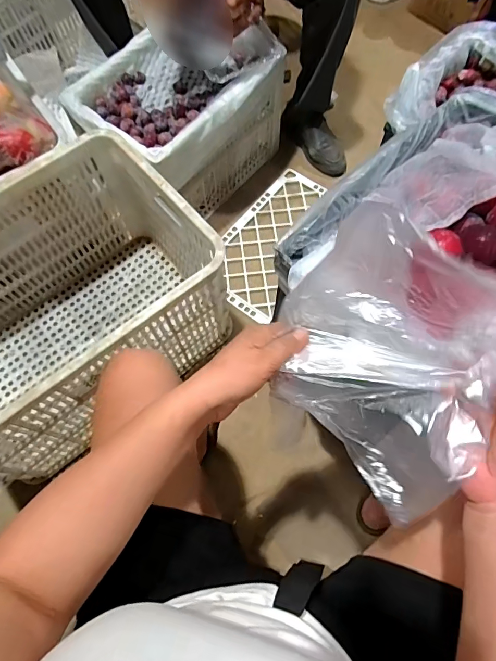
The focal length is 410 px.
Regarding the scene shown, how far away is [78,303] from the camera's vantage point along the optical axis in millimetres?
1061

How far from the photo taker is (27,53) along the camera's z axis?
1.152 metres

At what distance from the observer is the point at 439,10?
1.381m

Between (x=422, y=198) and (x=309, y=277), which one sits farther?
(x=422, y=198)

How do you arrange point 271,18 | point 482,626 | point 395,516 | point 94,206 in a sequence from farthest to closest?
point 271,18 > point 94,206 > point 395,516 > point 482,626

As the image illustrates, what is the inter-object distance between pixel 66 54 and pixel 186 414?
1364 mm

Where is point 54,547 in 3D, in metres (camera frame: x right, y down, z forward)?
(-0.145, 0.163, 0.305)

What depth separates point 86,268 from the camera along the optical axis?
107.5 centimetres

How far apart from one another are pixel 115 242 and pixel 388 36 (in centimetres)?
118.9

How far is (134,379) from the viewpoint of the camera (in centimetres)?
48.6

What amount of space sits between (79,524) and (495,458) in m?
0.332

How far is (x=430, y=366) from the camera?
366 millimetres

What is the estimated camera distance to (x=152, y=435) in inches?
13.77

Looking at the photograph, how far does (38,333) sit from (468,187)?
983 mm

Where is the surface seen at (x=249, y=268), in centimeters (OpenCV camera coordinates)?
(0.5, -16.8, 109.8)

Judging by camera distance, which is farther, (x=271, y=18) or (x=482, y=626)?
(x=271, y=18)

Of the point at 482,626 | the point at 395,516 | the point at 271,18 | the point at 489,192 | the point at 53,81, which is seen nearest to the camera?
the point at 482,626

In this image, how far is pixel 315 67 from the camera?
1.016 m

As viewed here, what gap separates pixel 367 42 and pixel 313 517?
1.495 meters

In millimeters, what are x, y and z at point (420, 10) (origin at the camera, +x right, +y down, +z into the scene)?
(605, -1121, 1422)

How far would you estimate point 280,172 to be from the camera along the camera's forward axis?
1264 mm

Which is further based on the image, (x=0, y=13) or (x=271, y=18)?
(x=271, y=18)

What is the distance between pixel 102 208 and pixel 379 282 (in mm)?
811
